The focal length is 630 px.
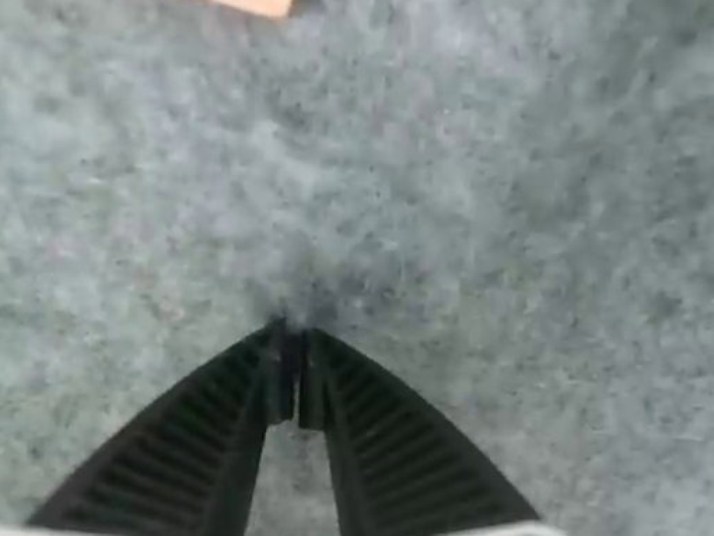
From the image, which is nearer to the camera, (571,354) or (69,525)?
(69,525)

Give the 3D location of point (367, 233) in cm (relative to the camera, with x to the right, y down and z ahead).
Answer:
(0.2, -0.6, 11.3)

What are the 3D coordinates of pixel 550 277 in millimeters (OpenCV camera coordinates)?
(37, 2, 120)

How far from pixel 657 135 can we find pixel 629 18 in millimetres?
21

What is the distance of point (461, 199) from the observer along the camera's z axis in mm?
113

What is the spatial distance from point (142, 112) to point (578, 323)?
89mm

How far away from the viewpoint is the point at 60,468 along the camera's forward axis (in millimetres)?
125

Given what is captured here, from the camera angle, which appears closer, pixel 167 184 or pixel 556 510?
pixel 167 184

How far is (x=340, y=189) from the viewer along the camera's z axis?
0.110 meters

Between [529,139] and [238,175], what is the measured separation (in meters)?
0.051

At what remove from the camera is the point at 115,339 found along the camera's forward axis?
0.116 metres

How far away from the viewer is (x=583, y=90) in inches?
4.30

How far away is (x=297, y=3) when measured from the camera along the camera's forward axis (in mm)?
101

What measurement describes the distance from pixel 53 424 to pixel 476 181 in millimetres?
92

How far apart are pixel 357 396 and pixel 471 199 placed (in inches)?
1.58

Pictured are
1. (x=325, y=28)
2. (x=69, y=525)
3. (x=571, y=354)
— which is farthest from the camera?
(x=571, y=354)

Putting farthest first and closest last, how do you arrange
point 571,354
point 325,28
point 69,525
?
point 571,354 > point 325,28 > point 69,525

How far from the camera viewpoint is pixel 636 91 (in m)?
0.110

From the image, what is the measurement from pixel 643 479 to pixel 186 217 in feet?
0.358

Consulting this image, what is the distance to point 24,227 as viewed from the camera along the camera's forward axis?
0.355 feet

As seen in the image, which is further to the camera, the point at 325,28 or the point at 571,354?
the point at 571,354

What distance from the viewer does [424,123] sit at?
0.108 metres

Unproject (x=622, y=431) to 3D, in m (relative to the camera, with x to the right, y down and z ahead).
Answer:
(0.055, 0.034, 0.133)
